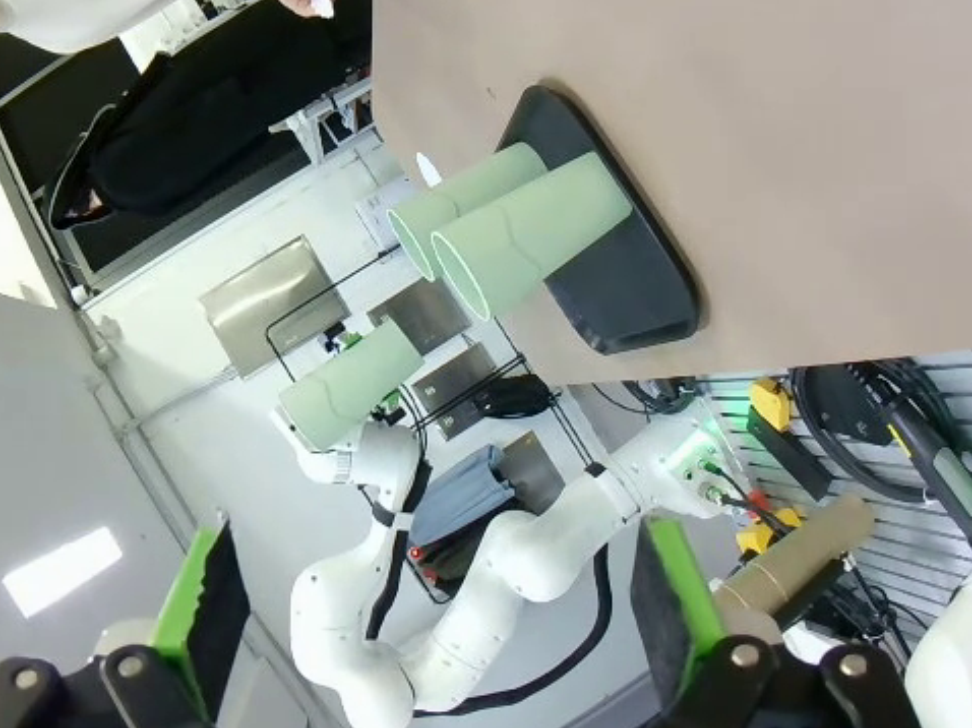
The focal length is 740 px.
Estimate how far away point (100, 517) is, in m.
3.160
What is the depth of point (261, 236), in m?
4.659
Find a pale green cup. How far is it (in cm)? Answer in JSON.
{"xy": [503, 249], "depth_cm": 56.7}
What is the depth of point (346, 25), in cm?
244.4
